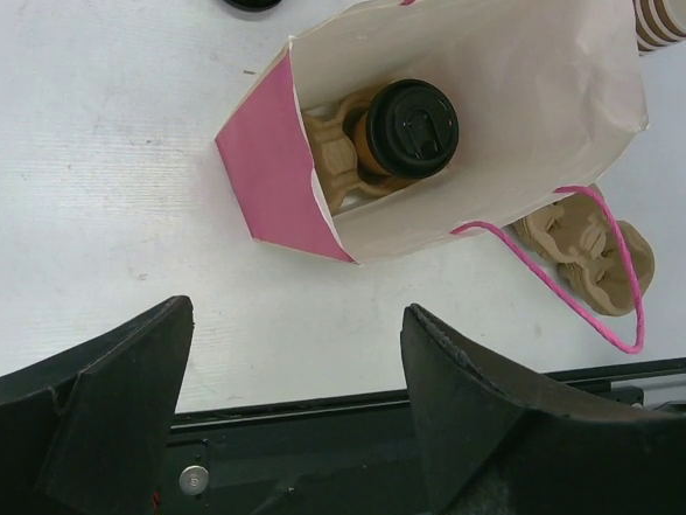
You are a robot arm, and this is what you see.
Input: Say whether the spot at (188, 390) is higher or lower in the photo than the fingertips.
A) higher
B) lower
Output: B
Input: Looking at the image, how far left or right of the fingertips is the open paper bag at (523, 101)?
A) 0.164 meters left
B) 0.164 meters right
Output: B
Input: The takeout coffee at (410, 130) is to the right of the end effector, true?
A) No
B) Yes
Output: B
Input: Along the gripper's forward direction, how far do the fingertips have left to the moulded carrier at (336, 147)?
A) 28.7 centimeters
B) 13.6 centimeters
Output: A
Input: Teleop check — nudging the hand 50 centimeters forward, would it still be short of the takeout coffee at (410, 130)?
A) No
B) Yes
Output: A
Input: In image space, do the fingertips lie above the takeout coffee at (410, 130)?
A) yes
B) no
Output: B
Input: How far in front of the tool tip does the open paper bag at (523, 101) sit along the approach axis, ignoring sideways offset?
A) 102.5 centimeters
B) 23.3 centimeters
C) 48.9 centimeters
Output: B
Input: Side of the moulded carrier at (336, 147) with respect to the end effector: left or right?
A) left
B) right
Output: B
